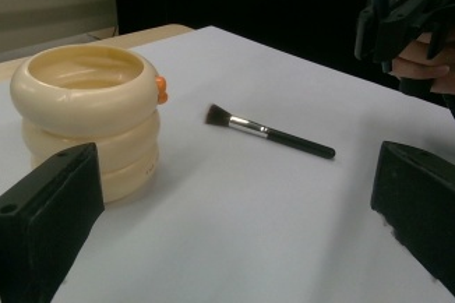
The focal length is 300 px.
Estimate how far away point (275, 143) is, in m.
0.336
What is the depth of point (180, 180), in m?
0.271
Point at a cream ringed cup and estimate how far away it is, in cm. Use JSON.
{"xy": [87, 117], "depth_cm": 18.6}
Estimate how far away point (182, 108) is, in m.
0.372
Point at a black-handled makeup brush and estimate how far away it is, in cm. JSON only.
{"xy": [268, 131], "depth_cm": 33.5}
